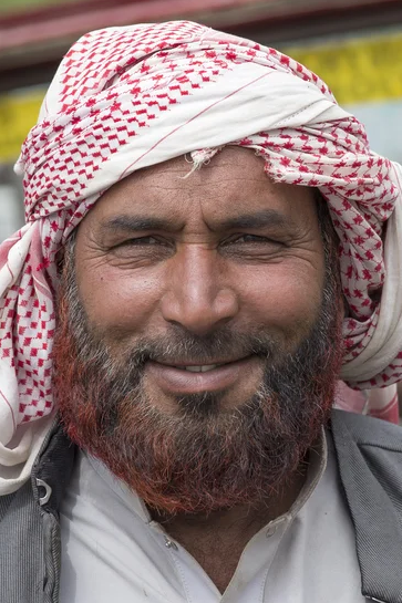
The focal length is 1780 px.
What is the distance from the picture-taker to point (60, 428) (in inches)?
185

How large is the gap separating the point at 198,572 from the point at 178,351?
0.59 metres

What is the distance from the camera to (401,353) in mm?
5081

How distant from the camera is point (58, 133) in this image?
4.43 m

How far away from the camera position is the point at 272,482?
14.7ft

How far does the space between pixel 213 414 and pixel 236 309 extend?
0.27 metres

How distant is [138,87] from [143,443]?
0.85 metres

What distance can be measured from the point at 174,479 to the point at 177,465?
86 millimetres

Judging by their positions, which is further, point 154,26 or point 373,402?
point 373,402

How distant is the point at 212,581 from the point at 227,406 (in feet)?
1.47

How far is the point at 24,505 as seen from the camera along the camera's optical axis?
4.34 m

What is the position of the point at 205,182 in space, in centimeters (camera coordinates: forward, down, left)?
(417, -28, -1)

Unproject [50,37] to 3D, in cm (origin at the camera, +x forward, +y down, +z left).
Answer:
(838, -125, 71)

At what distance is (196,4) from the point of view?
318 inches

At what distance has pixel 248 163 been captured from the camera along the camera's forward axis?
4.25 meters

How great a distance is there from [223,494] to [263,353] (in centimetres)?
37

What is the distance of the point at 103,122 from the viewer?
426cm

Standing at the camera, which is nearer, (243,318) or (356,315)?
(243,318)

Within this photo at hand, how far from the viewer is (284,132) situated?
14.2ft

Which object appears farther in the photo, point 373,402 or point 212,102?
point 373,402

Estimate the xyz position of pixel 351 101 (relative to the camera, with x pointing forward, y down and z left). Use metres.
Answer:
(8.35, -0.94, -0.71)
